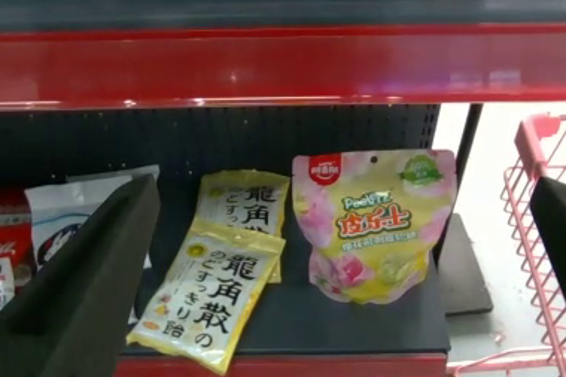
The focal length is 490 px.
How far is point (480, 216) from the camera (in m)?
1.307
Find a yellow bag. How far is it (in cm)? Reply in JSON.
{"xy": [192, 321], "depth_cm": 57.2}
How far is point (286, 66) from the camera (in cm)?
25.6
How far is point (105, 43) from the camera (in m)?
0.253
